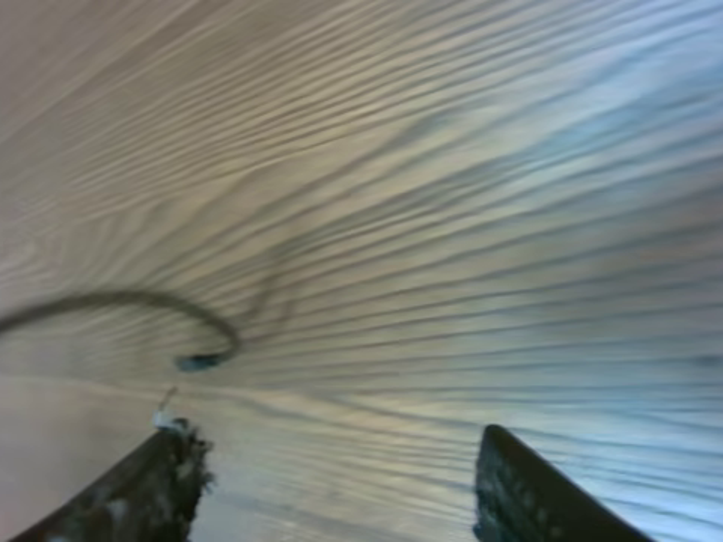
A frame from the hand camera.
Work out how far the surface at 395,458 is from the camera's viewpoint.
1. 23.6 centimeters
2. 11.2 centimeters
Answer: 1. 23.6 centimeters
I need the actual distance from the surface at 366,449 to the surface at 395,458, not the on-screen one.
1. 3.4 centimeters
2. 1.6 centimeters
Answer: 2. 1.6 centimeters
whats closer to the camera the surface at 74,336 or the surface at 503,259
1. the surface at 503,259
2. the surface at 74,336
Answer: 1. the surface at 503,259
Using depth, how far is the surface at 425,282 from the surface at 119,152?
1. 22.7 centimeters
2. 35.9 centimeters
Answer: 1. 22.7 centimeters
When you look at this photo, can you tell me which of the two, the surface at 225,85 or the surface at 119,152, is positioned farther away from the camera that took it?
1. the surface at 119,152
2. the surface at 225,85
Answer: 1. the surface at 119,152
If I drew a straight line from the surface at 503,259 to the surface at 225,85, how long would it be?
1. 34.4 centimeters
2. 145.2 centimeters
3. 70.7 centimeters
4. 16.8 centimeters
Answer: 4. 16.8 centimeters
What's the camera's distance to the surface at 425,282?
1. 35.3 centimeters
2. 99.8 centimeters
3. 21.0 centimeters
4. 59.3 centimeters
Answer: 3. 21.0 centimeters
